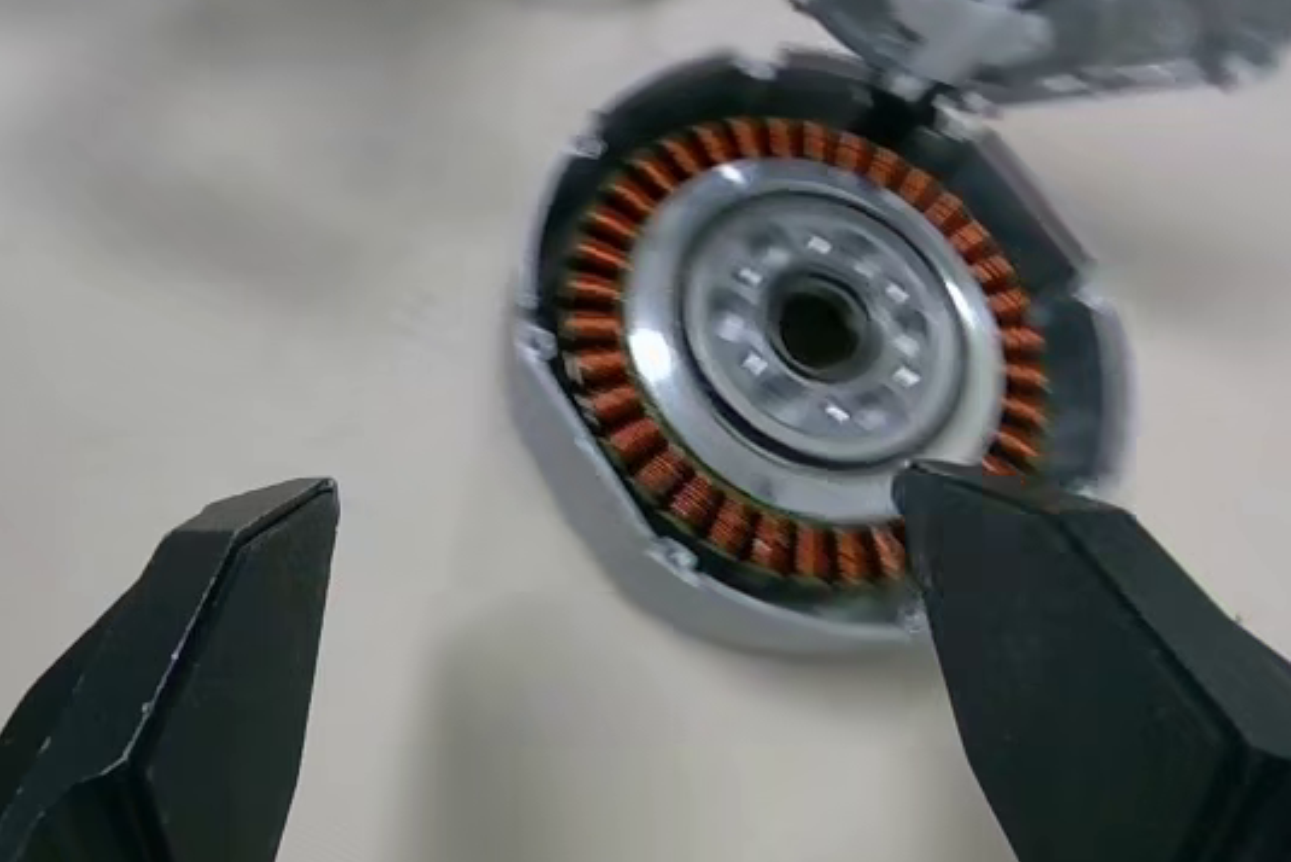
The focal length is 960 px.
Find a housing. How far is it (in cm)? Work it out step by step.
Location: (809, 336)
Edge pixels: (569, 515), (1025, 173)
Span in pixels = sqrt((1025 - 569)**2 + (515 - 173)**2) = 570 px
Physical span ~ 9.1 cm
Distance from the camera = focal length * physical span / span in pixels = 960 * 9.1 / 570 = 15.3 cm
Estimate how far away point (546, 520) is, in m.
0.145
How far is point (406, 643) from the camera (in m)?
0.135
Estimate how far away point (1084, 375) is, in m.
0.145
